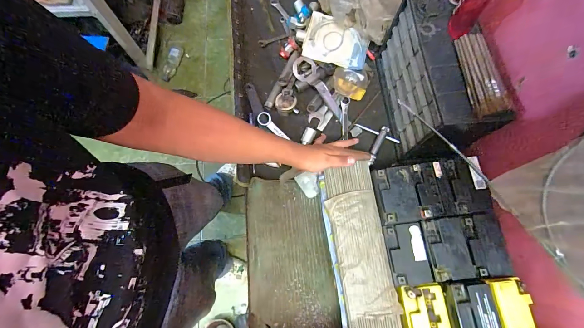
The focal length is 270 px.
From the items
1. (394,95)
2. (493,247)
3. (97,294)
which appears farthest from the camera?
(394,95)

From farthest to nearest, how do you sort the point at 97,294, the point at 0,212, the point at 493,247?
the point at 493,247 > the point at 97,294 > the point at 0,212

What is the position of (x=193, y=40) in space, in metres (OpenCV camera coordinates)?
(-0.612, -0.764, 1.647)

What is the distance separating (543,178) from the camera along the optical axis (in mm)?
243

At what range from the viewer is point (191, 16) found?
5.738 feet

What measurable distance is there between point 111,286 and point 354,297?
0.38 meters

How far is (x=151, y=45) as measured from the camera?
65.05 inches

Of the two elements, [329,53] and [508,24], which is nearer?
[508,24]

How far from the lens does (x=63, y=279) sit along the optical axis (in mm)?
255

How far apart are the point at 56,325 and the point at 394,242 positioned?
49.3 cm

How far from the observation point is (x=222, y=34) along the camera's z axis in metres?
1.61

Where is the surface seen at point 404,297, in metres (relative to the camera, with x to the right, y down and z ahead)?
(0.208, 0.246, 0.494)

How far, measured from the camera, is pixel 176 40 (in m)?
1.63

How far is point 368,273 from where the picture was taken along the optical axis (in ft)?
1.64

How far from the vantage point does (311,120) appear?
0.68m

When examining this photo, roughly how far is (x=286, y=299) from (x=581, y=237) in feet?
1.56

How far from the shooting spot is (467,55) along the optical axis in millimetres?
460

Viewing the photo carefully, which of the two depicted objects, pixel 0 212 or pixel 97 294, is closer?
pixel 0 212

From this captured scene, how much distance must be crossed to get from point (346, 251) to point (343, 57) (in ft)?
1.52

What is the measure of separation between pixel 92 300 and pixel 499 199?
44.8cm

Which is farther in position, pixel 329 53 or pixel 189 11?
pixel 189 11

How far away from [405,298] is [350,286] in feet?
0.34

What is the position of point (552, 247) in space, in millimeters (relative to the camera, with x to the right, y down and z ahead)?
(250, 80, 258)
